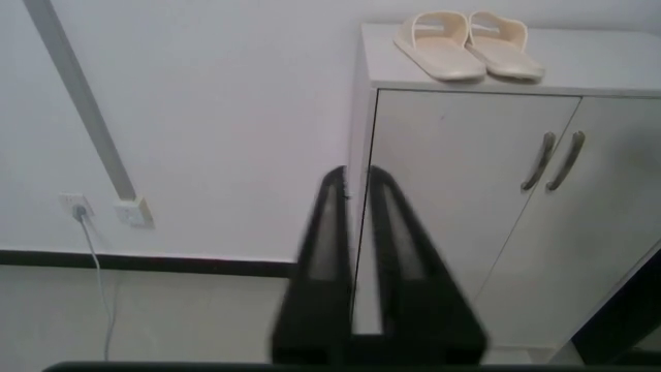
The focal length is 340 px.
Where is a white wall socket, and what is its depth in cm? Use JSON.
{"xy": [131, 210], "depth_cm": 76.4}
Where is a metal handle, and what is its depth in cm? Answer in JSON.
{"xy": [579, 135], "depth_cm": 38.4}
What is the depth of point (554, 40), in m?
0.49
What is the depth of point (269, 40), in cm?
56.5
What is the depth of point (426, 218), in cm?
47.2
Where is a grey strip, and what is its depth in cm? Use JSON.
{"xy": [65, 70], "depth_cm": 58.1}
